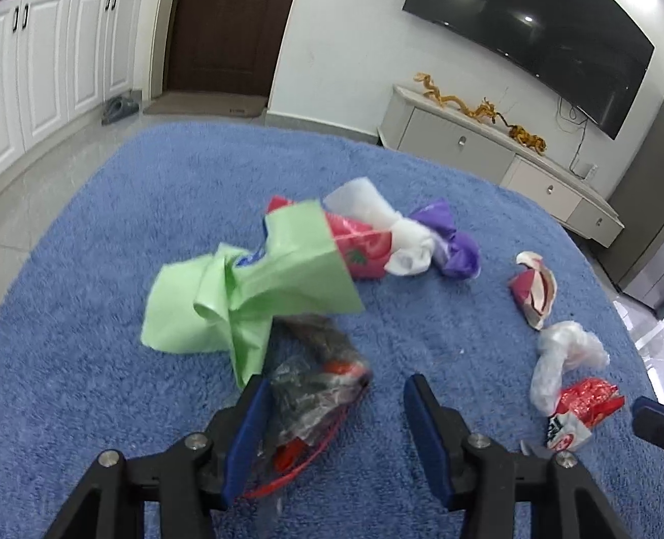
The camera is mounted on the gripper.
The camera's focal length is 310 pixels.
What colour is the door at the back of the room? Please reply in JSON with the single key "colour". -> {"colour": "dark brown"}
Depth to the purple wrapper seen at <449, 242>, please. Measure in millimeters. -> From where the picture was taken, the purple wrapper seen at <449, 242> is about 201 millimetres away.
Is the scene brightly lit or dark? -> The scene is brightly lit.
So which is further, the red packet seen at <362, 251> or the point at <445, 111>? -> Of the red packet seen at <362, 251> and the point at <445, 111>, the more remote from the camera is the point at <445, 111>.
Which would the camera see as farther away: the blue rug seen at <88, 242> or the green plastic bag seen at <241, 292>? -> Comparing the green plastic bag seen at <241, 292> and the blue rug seen at <88, 242>, the more distant object is the blue rug.
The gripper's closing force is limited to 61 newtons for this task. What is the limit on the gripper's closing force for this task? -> The gripper's closing force is limited to 61 newtons.
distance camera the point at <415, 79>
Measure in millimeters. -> Measured from the camera, the point at <415, 79> is 1234 millimetres away.
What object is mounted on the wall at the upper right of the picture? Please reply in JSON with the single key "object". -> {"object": "television"}
